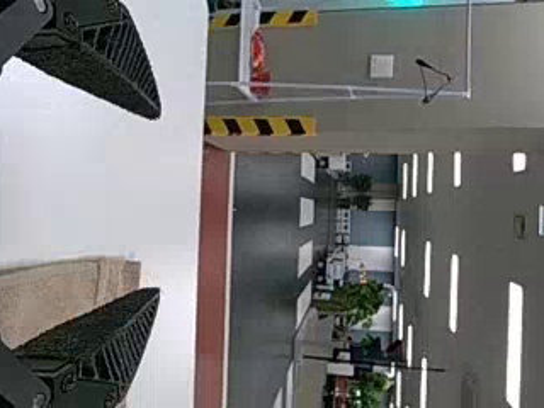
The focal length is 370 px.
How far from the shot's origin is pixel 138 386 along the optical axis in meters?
0.462

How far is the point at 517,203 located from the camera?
364.5 cm

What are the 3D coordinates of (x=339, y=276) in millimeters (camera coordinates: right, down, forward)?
(1784, 1904, 9605)

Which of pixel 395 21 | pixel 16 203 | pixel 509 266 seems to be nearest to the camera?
pixel 16 203

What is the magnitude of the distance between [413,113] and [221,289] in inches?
78.46

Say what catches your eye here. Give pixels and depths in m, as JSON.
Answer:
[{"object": "red floor strip", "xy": [215, 221], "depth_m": 2.847}]

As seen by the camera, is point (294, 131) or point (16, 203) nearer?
point (16, 203)

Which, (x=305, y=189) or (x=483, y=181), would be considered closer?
(x=483, y=181)

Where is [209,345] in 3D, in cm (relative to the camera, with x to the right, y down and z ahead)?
(-46.1, 107.1, 282.1)

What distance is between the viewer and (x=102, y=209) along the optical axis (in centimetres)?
39.6

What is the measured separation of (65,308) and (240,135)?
1.978 meters

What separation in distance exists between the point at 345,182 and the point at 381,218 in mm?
1553

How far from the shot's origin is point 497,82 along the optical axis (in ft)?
6.029

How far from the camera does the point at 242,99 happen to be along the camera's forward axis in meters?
2.146

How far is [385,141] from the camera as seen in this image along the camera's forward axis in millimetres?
2337

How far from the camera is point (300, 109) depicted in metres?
2.096

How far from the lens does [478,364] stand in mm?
4683

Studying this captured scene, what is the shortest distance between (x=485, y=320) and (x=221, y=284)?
3.571 metres
